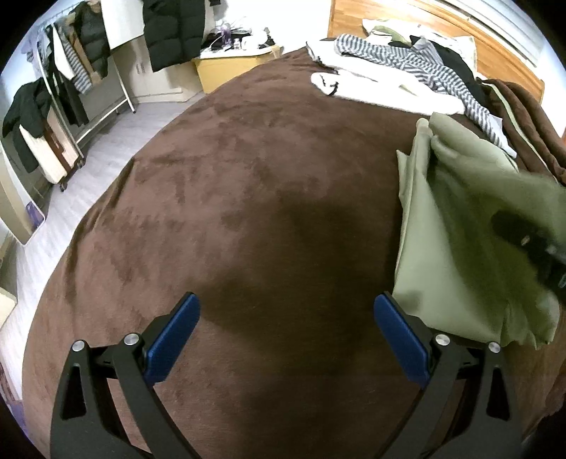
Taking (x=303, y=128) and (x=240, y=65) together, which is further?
(x=240, y=65)

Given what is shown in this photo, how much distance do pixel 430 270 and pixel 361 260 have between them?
0.218 feet

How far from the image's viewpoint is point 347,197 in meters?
0.229

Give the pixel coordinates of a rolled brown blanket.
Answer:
(527, 118)

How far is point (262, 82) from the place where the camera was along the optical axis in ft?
1.252

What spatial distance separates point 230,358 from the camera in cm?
14.3

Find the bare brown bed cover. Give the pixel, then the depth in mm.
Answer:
[248,177], 234 mm

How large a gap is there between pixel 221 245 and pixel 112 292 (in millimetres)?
126

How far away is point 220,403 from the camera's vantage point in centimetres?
12.4

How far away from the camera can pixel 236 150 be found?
257mm

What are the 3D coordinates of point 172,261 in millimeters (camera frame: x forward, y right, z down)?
(180, -102, 26)

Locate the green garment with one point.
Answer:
[460, 230]

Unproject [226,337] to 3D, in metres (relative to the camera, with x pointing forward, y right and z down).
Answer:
(0.152, -0.045, 0.081)

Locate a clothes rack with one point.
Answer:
(71, 88)

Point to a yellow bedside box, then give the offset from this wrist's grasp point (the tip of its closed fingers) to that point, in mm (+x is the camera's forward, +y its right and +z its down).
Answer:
[226,67], offset (902, -358, -1075)

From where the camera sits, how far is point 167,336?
73mm

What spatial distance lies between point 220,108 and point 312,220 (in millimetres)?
265

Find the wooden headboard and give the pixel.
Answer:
(495, 46)

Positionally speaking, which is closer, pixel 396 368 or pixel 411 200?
pixel 396 368

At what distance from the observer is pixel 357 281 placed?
0.181m

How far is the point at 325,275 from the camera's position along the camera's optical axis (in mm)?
183

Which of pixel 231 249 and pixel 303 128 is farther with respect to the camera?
pixel 303 128

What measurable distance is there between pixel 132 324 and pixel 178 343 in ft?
0.369
